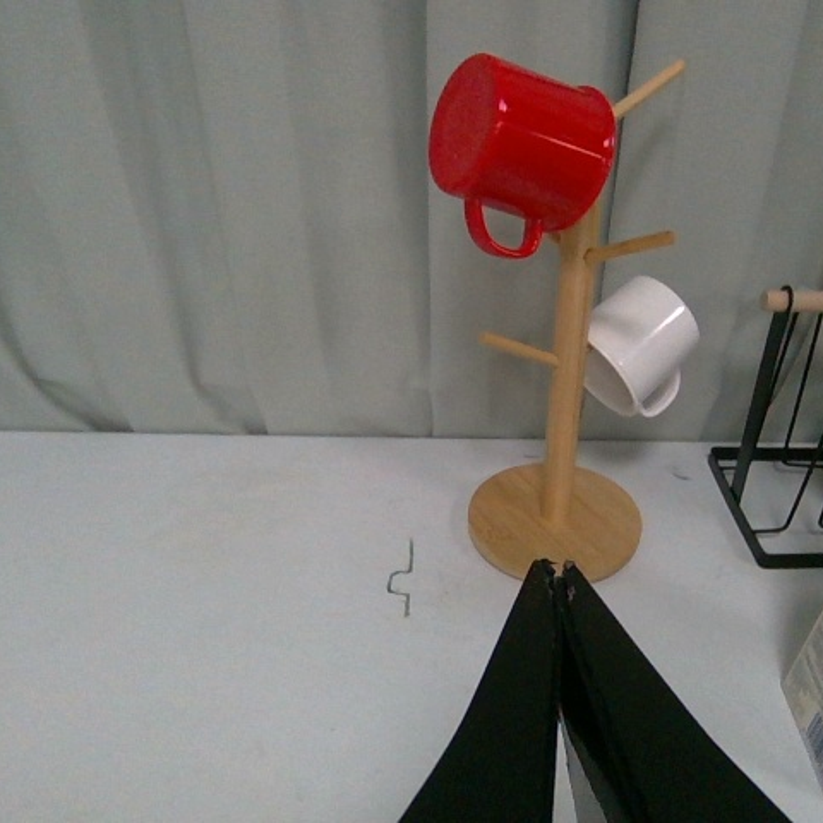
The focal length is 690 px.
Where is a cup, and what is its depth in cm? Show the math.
Location: (522, 141)
Endpoints: (487, 250), (543, 75)
Size in the image = sqrt((543 - 487)^2 + (250 - 75)^2) = 184 px
True size: about 8.4 cm
Depth = focal length * true size / size in the image = 690 * 8.4 / 184 = 31.5 cm
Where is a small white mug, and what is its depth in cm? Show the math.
Location: (643, 330)
Endpoints: (612, 409), (661, 285)
Size in the image = sqrt((661 - 612)^2 + (409 - 285)^2) = 133 px
True size: about 9.0 cm
Depth = focal length * true size / size in the image = 690 * 9.0 / 133 = 46.7 cm
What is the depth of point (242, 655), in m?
0.410
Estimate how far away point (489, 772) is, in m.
0.062
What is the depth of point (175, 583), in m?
0.459
